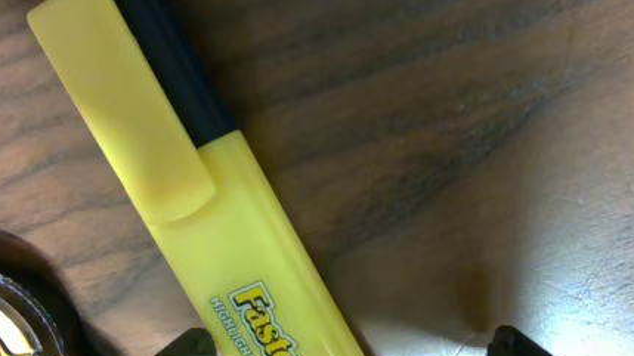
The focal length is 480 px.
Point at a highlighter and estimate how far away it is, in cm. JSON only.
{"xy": [108, 31], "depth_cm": 8.5}
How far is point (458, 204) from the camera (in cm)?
9.6
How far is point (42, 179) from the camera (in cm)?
10.6
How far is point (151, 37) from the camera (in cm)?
8.6
